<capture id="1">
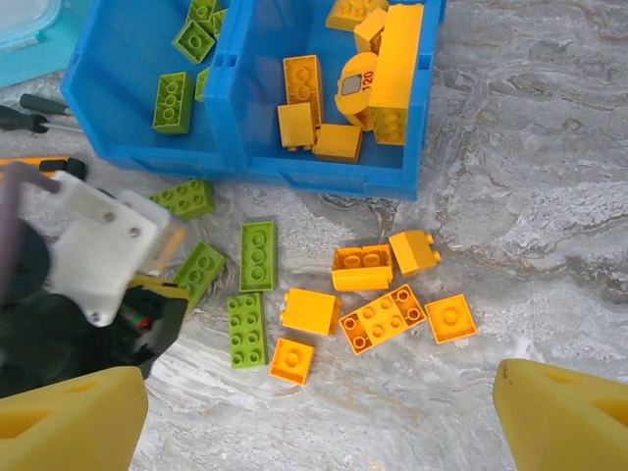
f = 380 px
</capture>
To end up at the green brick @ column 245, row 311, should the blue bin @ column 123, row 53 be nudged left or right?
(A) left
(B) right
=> (B) right
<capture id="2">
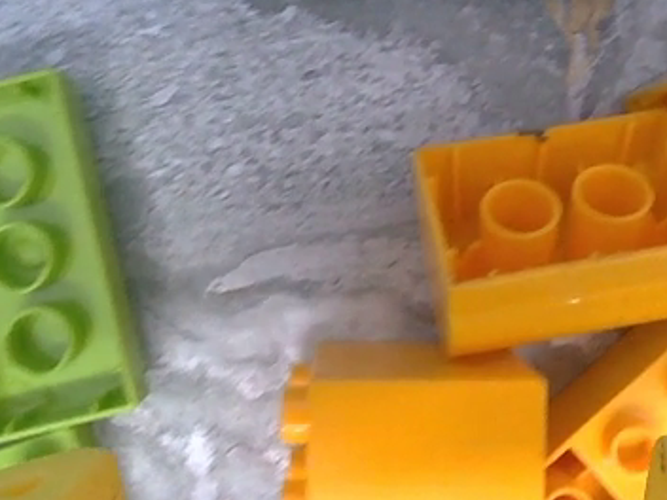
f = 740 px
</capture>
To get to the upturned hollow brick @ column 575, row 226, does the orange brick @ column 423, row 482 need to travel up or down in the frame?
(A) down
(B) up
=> (B) up
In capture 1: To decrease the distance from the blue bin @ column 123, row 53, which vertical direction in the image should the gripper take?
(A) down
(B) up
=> (B) up
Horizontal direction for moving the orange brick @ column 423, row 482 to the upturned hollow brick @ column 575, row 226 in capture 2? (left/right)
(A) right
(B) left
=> (A) right
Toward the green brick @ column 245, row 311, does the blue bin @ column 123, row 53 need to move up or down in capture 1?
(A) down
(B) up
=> (A) down
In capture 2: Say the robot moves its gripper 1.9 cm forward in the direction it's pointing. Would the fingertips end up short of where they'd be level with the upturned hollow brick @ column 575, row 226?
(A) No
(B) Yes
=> (B) Yes
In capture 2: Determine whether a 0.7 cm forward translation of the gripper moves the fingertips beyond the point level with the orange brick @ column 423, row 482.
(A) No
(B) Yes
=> (A) No
